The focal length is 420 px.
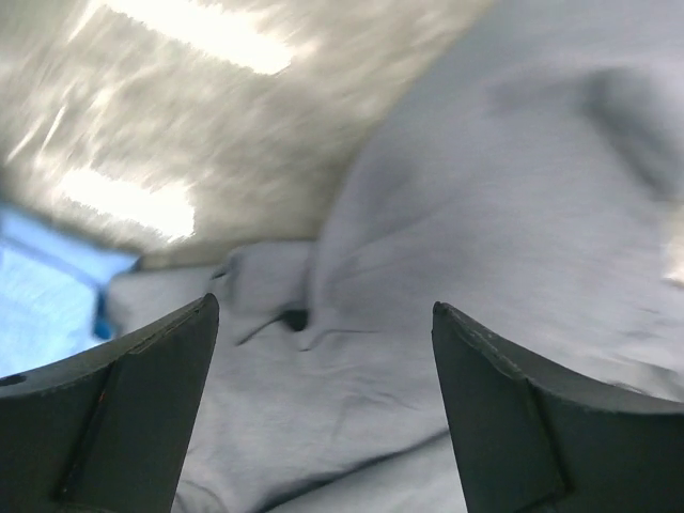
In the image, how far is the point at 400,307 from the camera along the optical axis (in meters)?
0.226

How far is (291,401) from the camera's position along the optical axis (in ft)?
0.774

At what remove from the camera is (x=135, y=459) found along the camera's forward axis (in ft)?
0.300

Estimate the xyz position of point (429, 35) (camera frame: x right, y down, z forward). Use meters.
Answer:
(0.039, -0.099, 0.184)

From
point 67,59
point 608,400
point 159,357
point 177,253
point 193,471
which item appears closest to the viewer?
point 608,400

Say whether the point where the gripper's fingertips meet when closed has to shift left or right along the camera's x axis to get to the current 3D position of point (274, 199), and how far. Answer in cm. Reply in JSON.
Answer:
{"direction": "left", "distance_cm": 2.5}

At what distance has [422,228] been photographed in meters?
0.215

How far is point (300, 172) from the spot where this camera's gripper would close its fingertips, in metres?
0.075

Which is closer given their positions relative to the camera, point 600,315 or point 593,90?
point 593,90

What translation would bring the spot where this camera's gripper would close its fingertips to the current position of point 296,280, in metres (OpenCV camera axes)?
(-0.016, -0.007, 0.064)

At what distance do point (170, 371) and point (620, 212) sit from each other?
243mm

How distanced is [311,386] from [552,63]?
205 millimetres

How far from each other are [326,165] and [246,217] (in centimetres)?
4.5

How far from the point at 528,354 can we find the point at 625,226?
0.189 meters

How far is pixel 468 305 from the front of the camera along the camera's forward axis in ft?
0.769

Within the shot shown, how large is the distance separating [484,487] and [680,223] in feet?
0.766

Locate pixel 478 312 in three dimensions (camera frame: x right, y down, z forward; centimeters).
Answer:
(7.8, 3.0, 23.7)

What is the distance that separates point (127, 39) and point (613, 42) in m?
0.220

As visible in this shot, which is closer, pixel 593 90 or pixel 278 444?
pixel 593 90

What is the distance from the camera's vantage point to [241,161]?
18.9 centimetres

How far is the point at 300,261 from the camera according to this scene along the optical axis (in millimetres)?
210

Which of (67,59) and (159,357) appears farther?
(67,59)

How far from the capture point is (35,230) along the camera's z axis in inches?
6.81

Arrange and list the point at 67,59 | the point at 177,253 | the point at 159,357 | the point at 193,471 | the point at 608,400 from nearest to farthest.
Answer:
the point at 608,400 → the point at 159,357 → the point at 67,59 → the point at 177,253 → the point at 193,471

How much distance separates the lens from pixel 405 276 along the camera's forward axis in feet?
0.724

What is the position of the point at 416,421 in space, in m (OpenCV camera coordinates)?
(0.047, 0.101, 0.259)

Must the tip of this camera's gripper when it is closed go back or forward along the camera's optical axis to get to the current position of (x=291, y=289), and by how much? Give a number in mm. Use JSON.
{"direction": "forward", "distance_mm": 65}
